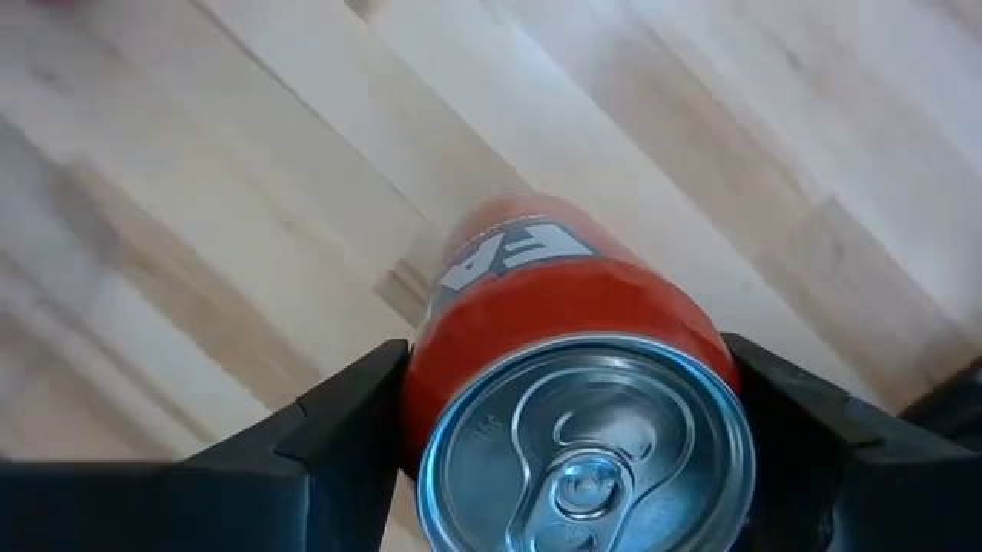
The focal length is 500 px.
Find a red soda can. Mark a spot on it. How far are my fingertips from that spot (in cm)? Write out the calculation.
Where the fingertips would meet: pixel (546, 366), depth ≈ 10.9 cm
Red soda can: pixel (577, 431), depth ≈ 7.4 cm
Forward = object depth - fingertip depth = 7.4 - 10.9 = -3.5 cm
Right of the fingertips ≈ 0.1 cm
Down from the fingertips ≈ 0.4 cm
Distance = √(forward² + right² + down²) = √((-3.5)² + 0.1² + 0.4²) = 3.5 cm
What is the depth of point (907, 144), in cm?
20.2
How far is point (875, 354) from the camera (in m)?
0.223
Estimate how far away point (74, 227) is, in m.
0.250
